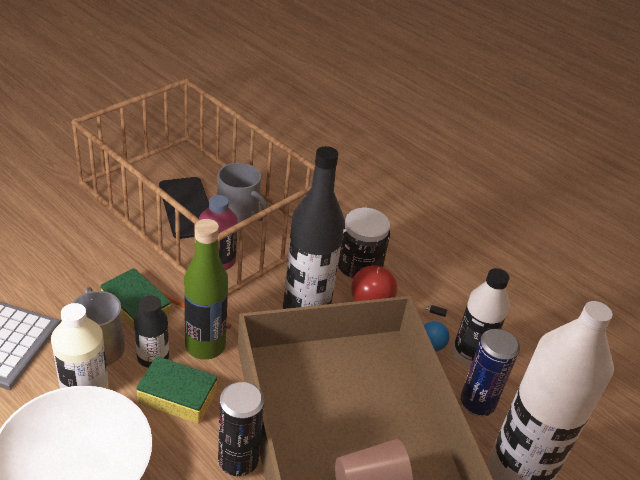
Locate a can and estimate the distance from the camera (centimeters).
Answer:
(240, 428), 91.9 centimeters

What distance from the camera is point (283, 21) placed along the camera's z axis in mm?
1980

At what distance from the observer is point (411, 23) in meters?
2.049

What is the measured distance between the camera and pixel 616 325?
4.176ft

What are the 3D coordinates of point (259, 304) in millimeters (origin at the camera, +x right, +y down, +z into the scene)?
(-96, 102, 1224)

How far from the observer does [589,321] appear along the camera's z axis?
2.747ft

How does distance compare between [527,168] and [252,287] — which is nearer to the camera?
[252,287]

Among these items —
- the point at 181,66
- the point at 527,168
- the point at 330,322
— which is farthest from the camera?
the point at 181,66

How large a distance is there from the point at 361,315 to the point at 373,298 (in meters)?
0.046

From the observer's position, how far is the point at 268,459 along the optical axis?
3.134ft

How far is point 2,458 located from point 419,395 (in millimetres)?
560

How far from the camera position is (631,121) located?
178.1 cm

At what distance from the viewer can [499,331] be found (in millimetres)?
1049

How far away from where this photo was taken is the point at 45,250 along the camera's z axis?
4.151 feet

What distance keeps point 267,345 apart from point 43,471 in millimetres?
354

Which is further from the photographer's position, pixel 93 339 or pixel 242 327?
pixel 242 327

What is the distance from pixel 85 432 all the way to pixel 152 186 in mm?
388

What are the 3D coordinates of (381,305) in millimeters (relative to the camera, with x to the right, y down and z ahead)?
(92, 98, 1158)
